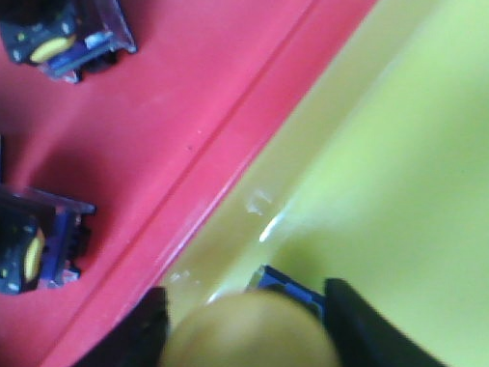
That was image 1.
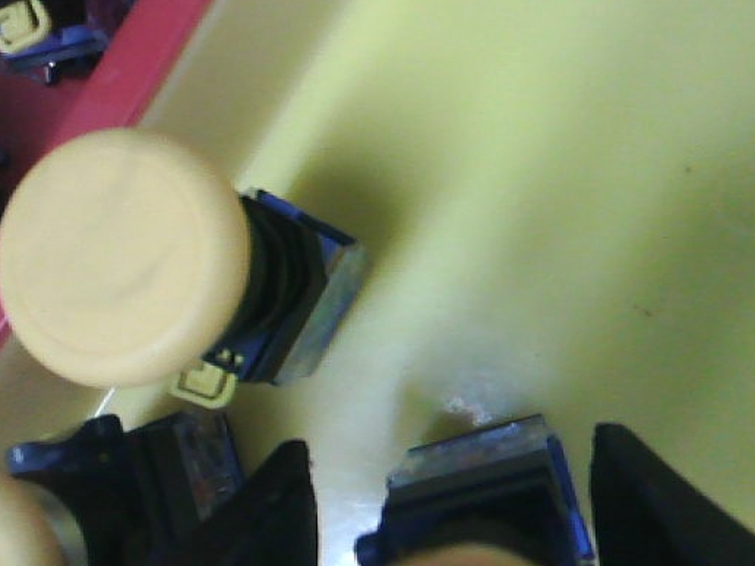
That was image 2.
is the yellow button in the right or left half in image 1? left
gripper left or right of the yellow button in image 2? right
